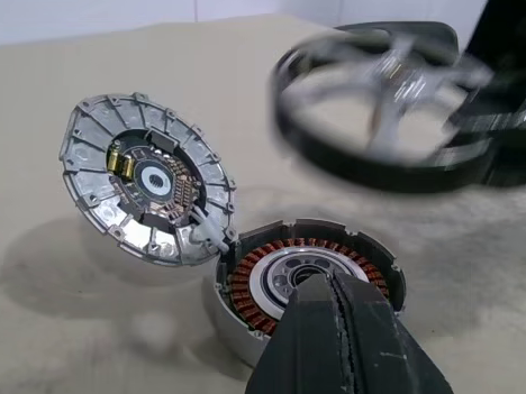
[INFO] width of the lid located at 145,176 in scene (m): 0.090
[INFO] range to the lid located at 145,176 (m): 0.209
